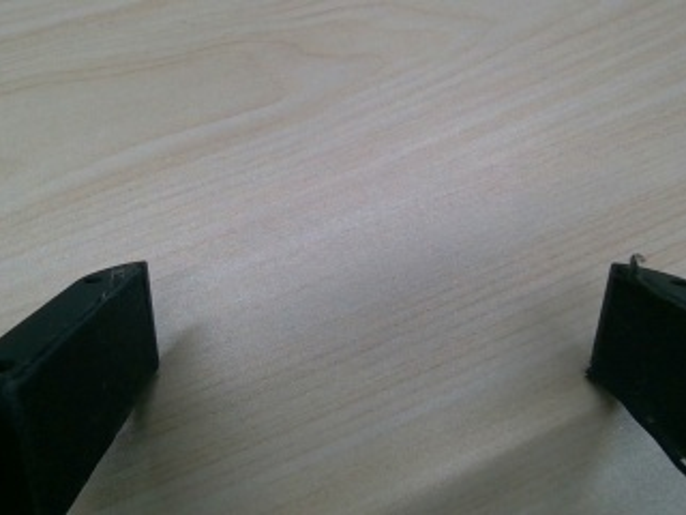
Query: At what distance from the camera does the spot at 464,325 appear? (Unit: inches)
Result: 4.1
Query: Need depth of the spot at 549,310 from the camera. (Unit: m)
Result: 0.105
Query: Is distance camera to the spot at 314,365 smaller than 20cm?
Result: Yes
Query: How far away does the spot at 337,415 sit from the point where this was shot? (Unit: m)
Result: 0.095
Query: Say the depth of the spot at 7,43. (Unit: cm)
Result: 14.6
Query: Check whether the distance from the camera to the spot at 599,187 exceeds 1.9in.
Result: Yes
